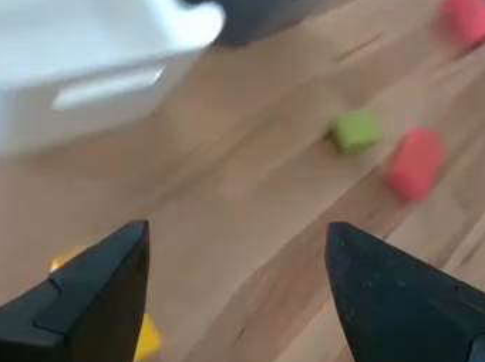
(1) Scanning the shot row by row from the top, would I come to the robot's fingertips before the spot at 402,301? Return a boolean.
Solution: True.
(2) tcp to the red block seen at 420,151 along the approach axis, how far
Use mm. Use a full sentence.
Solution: The approach depth from the fingertips to the red block seen at 420,151 is about 258 mm.
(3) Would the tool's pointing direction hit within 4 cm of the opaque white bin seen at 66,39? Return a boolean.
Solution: false
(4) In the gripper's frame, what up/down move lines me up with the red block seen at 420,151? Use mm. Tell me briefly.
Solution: The gripper should go 61 mm down.
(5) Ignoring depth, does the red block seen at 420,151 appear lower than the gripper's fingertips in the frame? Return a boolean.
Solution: False.
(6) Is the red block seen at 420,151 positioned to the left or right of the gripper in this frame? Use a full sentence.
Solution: To line up with the red block seen at 420,151, the gripper must shift right.
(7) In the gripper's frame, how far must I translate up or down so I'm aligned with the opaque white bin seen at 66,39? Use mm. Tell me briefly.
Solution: Move 30 mm up.
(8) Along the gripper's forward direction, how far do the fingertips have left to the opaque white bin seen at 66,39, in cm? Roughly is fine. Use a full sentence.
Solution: Ignoring sideways offset, the opaque white bin seen at 66,39 is ahead of the fingertips along the gripper's pointing direction by 22 cm.
